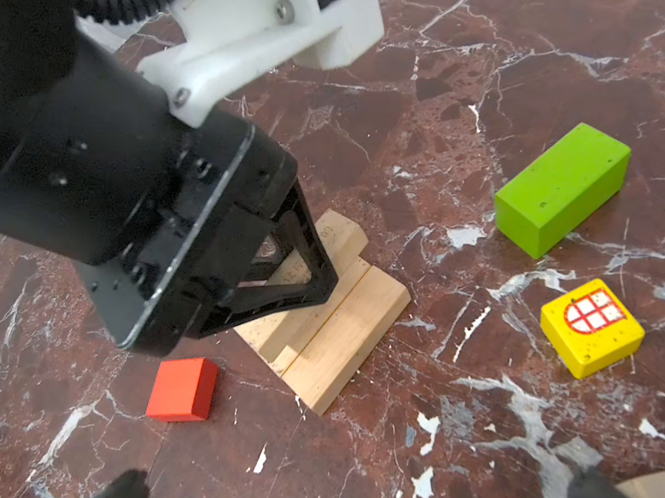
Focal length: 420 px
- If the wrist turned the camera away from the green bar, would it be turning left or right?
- Left.
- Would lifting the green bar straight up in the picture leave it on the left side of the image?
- No.
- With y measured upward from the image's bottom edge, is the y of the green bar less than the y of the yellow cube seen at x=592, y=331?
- No.
